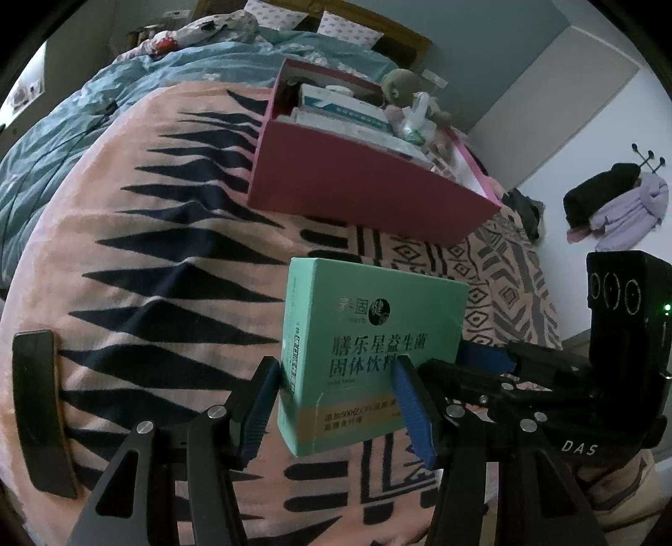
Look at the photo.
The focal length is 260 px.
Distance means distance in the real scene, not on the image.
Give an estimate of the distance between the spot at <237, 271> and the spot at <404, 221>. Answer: 191mm.
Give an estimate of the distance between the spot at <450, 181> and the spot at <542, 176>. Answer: 1769mm.
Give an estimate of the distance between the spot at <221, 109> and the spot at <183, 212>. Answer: 240mm.
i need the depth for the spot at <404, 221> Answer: 284mm.
